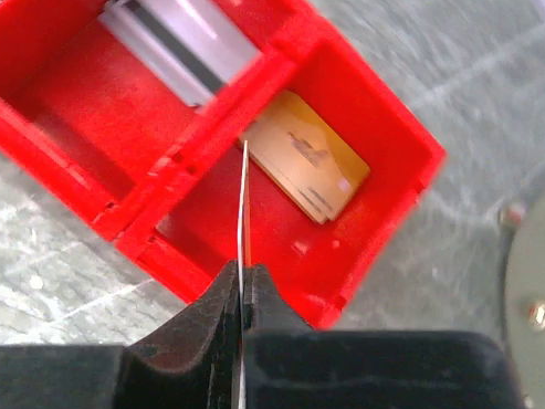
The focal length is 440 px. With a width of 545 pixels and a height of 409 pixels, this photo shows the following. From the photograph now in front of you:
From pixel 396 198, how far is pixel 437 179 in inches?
4.63

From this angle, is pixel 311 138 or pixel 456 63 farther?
pixel 456 63

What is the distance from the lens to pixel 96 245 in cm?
28.1

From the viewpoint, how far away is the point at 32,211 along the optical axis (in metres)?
0.270

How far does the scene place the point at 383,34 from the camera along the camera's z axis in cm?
37.0

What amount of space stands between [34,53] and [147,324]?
18.3 cm

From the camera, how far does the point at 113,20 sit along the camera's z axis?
287mm

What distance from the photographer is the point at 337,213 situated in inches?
12.84

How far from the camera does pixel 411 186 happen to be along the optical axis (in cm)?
27.3

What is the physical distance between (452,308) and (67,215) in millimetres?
310

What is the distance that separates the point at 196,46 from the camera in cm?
29.6

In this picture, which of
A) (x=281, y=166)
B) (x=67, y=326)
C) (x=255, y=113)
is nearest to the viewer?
(x=255, y=113)

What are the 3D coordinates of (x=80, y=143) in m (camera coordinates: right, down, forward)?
(-0.126, -0.040, 0.283)

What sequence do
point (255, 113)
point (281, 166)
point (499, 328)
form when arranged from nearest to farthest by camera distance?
point (255, 113) → point (281, 166) → point (499, 328)

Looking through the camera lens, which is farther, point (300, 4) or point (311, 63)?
point (311, 63)

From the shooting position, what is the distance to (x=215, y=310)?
9.7cm

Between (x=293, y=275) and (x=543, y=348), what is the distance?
203 millimetres

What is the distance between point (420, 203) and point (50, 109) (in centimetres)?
28.8

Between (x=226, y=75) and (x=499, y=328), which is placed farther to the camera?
(x=499, y=328)

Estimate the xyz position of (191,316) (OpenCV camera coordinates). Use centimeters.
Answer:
(-1.8, 2.4, 9.4)

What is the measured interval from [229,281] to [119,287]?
0.617 ft

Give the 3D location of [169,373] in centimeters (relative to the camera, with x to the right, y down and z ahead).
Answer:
(-1.0, 1.7, 4.3)

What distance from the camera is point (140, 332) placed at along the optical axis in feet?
0.933
